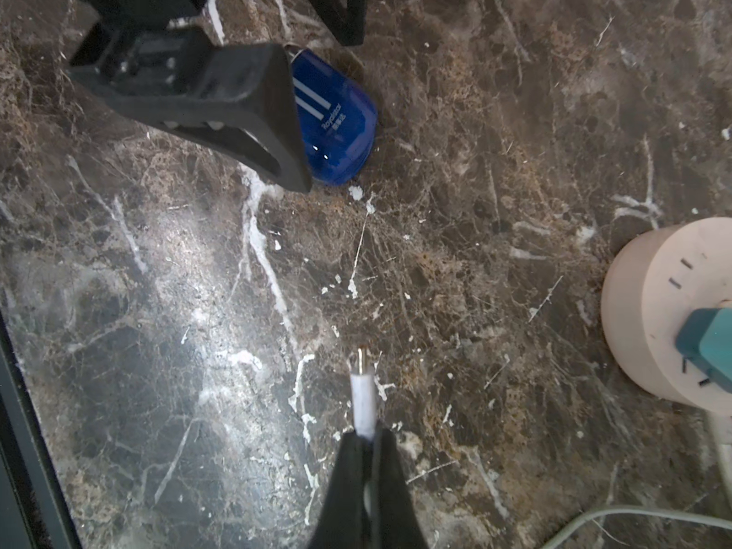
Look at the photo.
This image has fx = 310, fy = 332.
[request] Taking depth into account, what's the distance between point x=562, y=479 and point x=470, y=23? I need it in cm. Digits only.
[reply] 27.6
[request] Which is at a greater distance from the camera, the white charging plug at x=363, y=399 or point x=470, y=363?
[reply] point x=470, y=363
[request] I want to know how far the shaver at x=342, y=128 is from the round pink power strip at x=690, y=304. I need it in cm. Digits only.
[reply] 20.7
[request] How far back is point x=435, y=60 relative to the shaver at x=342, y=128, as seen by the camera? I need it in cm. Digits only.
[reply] 3.7
